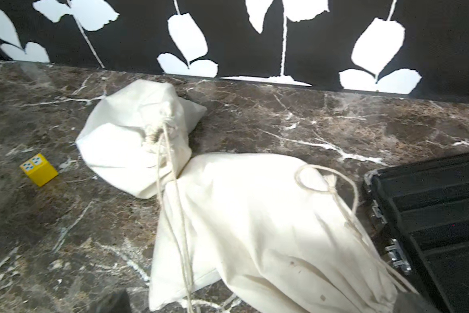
sideways alignment to the yellow cube: Left: 322 millimetres
L/R offset from the gripper to the drawstring @ 402,282: Right: 98 millimetres
lateral correction for the black case @ 464,210: Right
fingers to the drawstring @ 402,282 forward along the gripper's pointing direction: 66 millimetres
